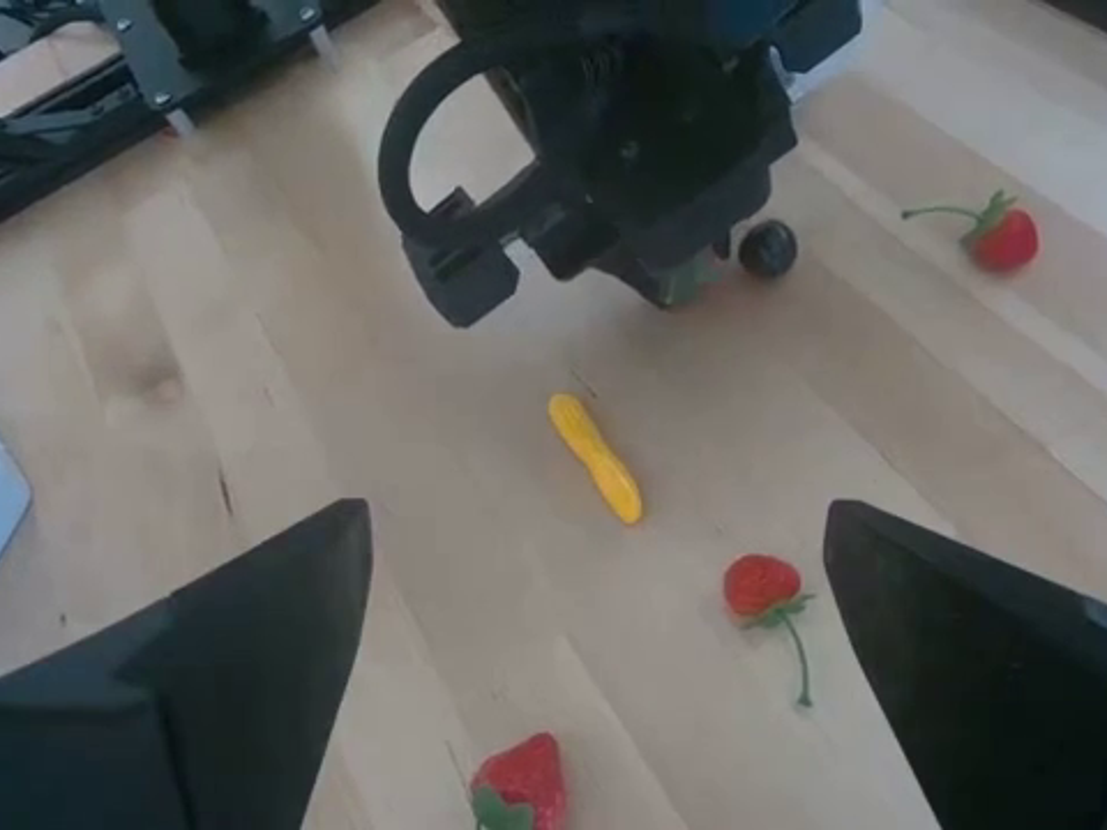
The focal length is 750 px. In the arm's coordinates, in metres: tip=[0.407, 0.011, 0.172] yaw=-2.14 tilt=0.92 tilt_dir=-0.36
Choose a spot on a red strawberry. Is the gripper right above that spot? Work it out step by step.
Red strawberry: pixel (517, 785)
Spot straight below the gripper: (710, 720)
Error right in the picture ≈ -0.060 m
Error up in the picture ≈ -0.022 m
Picture right, in the arm's axes = (cos(yaw), sin(yaw)) = (cos(-2.14), sin(-2.14)) = (-0.539, -0.842)
Picture up, in the arm's axes = (-sin(yaw), cos(yaw)) = (0.842, -0.539)
Move = error right · picture right + error up · picture up = -0.060 · (-0.539, -0.842) + (-0.022) · (0.842, -0.539) = (0.014, 0.062) m
Target = tip + move = (0.407, 0.011) + (0.014, 0.062) = (0.421, 0.073) m
Distance to move = √(0.014² + 0.062²) = 0.064 m
Lined up (within 0.02 m)? 0.064 ≥ 0.02, so no
